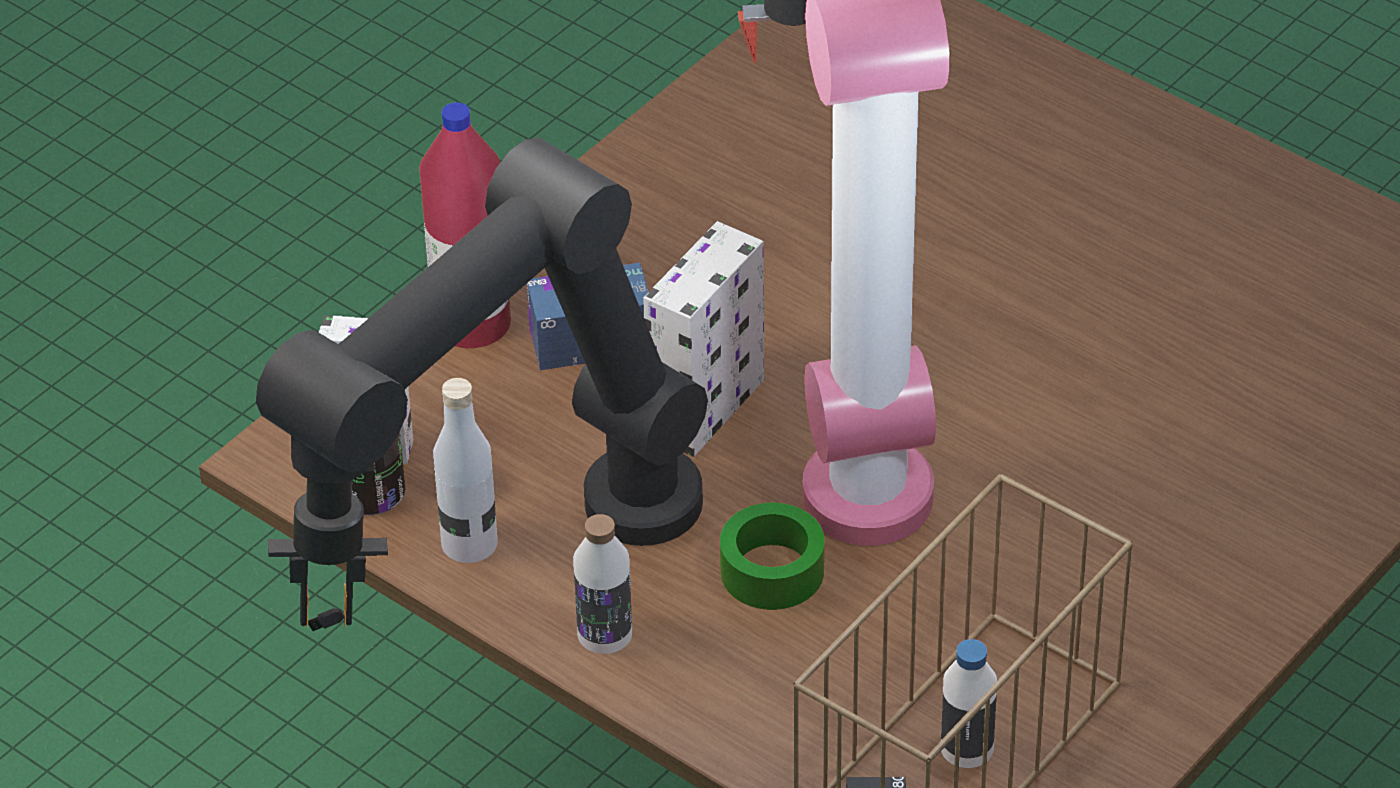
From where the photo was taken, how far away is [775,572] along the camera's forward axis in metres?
4.161

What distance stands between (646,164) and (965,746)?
0.982 m

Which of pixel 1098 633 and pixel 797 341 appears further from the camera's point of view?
pixel 797 341

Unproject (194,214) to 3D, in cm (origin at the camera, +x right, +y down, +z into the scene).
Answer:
(-70.4, -25.0, 556.2)

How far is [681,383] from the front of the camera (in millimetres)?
4142

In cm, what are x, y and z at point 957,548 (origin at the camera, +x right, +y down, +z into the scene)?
(27.4, 16.4, 424.7)

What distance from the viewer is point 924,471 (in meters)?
4.280

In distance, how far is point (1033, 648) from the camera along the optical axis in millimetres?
3858

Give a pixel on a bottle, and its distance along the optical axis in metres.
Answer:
(464, 479), 4.154 metres

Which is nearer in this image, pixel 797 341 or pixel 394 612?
pixel 797 341

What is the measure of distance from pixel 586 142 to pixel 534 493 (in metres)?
1.421

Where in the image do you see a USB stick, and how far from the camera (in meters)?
[326, 619], 3.916 meters

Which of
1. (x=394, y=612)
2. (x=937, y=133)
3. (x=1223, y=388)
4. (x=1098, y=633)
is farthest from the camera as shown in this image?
(x=394, y=612)

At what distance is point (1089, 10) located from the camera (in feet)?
19.186

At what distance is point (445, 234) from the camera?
14.303ft

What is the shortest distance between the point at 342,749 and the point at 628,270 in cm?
79.2

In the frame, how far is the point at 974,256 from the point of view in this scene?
14.995 feet

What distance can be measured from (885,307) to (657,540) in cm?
39.4

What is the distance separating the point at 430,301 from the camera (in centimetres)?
378.1
